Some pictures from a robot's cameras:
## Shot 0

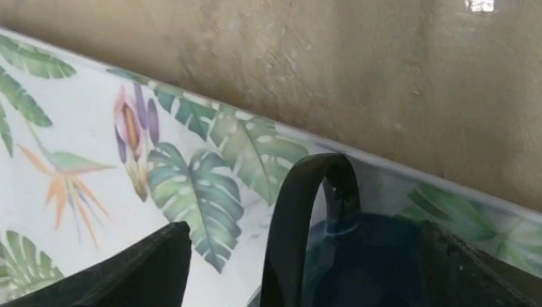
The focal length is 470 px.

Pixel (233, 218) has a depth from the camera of 220mm.
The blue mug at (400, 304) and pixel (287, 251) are 39mm apart.
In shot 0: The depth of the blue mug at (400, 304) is 136mm.
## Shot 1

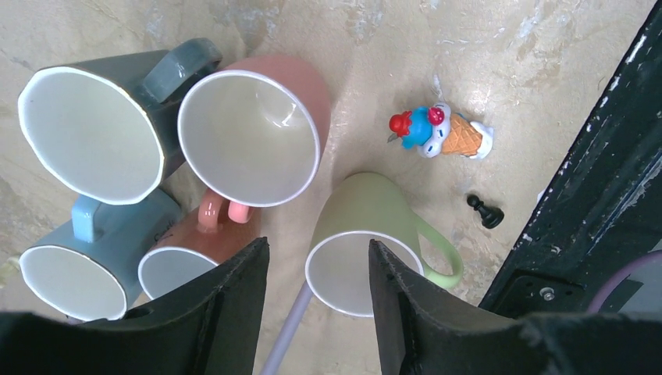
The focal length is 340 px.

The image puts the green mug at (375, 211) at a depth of 229mm.
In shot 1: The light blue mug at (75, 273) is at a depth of 257mm.
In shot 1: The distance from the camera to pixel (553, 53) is 235mm.
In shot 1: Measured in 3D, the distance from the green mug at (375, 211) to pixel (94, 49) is 263mm.
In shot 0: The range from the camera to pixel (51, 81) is 252mm.
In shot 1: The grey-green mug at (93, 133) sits 201mm from the camera.
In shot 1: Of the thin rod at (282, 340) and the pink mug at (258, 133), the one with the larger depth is the thin rod.
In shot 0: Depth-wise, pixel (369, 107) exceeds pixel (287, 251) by 42mm.
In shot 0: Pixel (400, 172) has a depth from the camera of 170mm.
